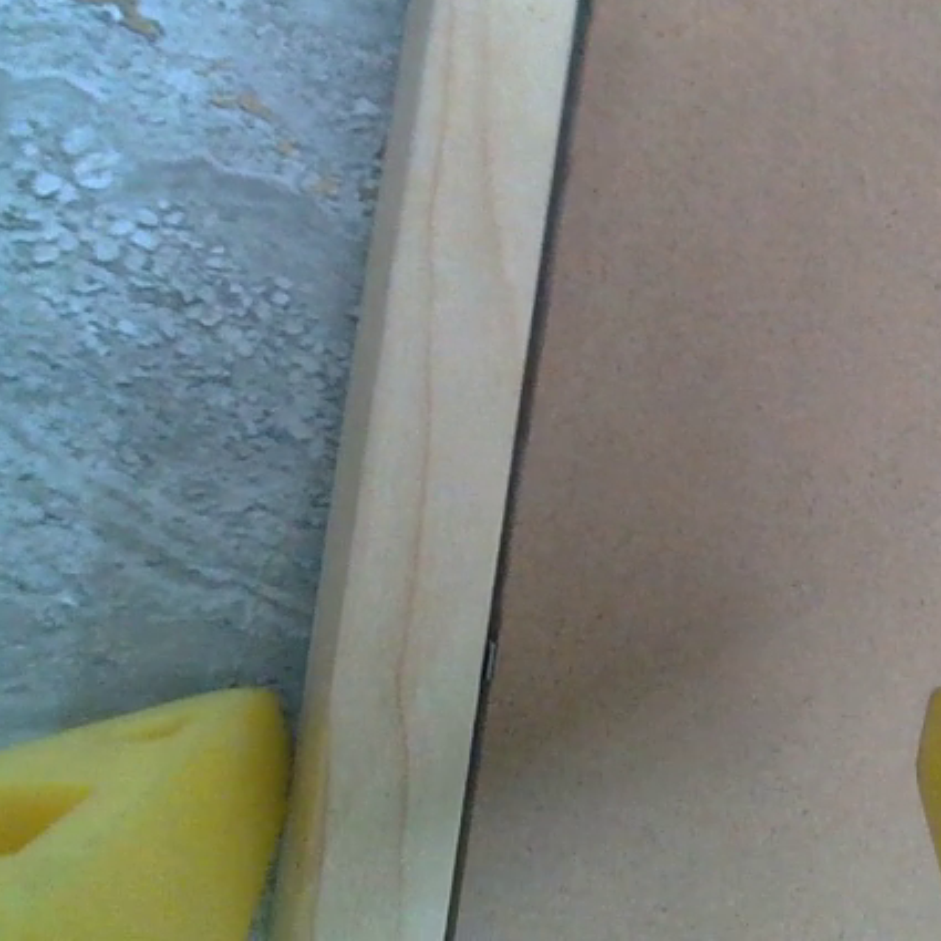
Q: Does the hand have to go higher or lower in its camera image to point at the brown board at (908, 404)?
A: Up.
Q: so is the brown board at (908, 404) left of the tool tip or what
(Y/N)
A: N.
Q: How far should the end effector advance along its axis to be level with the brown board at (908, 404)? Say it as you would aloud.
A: Five centimetres.
